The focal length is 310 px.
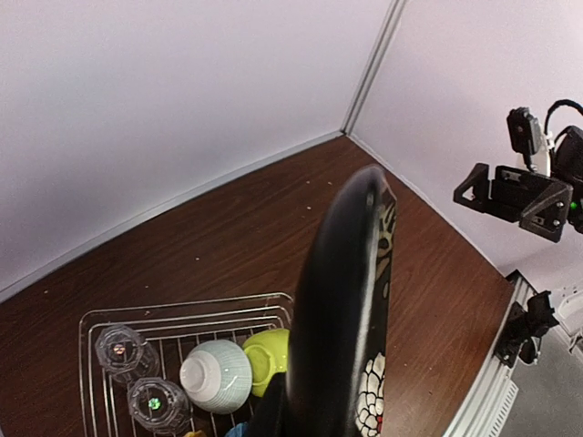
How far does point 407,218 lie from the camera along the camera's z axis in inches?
30.33

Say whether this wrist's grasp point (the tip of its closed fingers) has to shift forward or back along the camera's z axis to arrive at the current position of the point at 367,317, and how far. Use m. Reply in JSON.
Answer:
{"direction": "back", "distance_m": 0.034}

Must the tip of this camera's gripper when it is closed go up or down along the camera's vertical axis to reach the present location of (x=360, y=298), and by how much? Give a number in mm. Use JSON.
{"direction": "up", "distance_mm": 39}

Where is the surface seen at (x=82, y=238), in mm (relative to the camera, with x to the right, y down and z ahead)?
(-427, 19, 502)

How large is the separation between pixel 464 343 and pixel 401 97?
67.5 cm

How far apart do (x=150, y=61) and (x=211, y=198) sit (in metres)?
0.328

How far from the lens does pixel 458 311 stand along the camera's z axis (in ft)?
2.043

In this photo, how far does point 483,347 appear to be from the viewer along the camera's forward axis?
57.8cm

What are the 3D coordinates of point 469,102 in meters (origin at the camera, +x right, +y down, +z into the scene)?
(0.442, -0.327, 0.669)

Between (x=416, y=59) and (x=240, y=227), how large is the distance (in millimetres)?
645

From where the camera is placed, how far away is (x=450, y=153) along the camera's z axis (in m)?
0.777

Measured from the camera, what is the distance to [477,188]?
13.81 inches

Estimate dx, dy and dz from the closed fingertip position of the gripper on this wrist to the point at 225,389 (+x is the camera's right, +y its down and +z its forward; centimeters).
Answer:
(-9.5, 15.2, 25.5)

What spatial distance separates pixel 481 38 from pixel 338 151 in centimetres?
51.3

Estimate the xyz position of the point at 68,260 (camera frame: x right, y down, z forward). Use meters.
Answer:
(-0.441, 0.062, 0.472)

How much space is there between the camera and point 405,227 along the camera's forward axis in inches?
29.31

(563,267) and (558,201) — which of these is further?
(563,267)

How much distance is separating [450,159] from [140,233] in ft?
2.633

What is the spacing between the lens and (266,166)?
0.756 m

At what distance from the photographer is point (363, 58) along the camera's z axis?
766 millimetres

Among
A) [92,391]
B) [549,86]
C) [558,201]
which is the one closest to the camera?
[558,201]

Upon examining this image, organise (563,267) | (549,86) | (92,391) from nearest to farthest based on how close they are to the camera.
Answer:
(92,391) → (549,86) → (563,267)

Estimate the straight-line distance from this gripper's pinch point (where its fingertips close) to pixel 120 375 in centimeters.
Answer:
33.4

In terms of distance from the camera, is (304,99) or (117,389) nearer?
(117,389)

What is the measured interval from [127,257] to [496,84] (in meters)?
0.911

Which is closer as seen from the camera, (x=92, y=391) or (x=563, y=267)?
(x=92, y=391)

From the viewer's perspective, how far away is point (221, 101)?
0.548m
